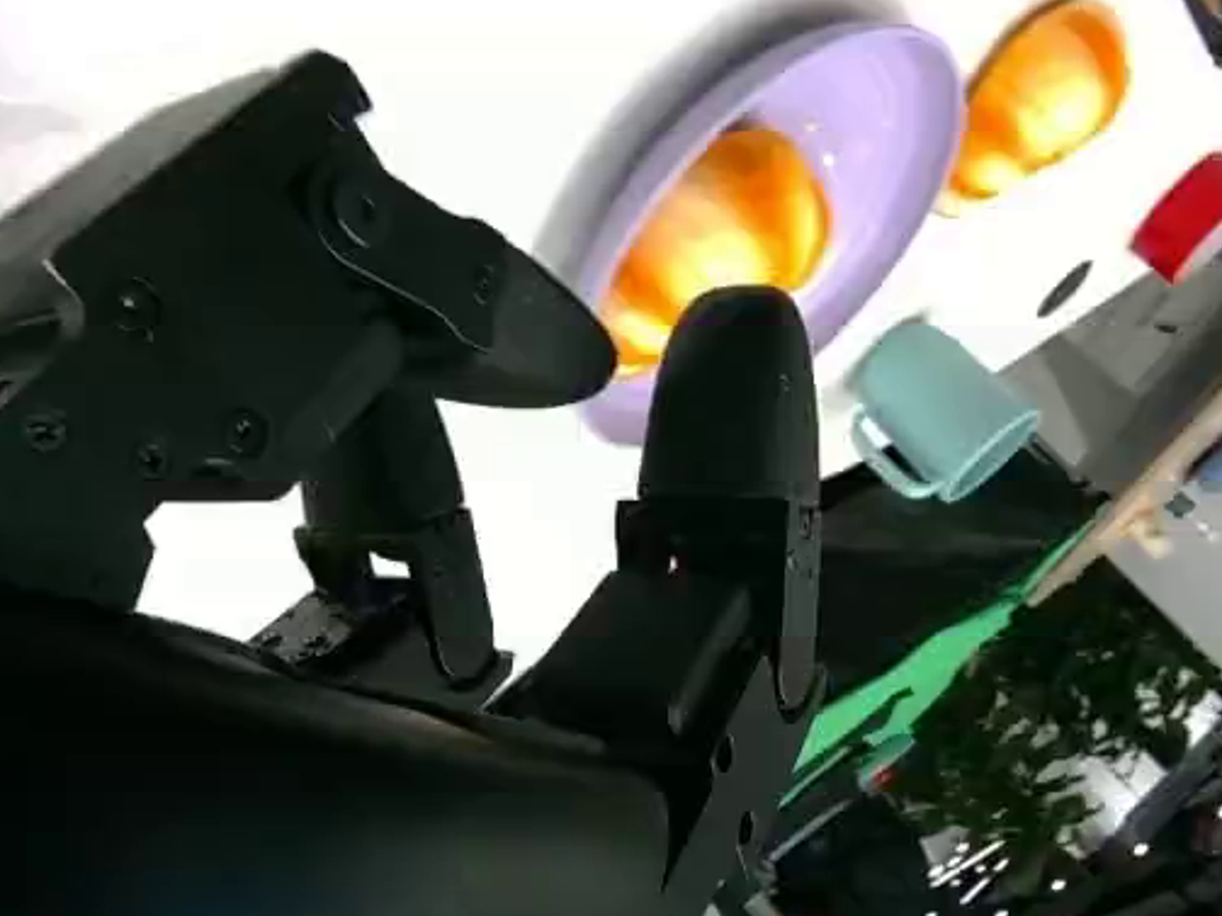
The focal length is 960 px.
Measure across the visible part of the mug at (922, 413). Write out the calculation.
Real span ≈ 11.5 cm
Edge pixels: (860, 360), (993, 473)
Apparent span = √((993 − 860)² + (473 − 360)²) = 175 px
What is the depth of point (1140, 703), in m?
4.036
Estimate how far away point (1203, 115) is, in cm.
65.2
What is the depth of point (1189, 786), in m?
4.758
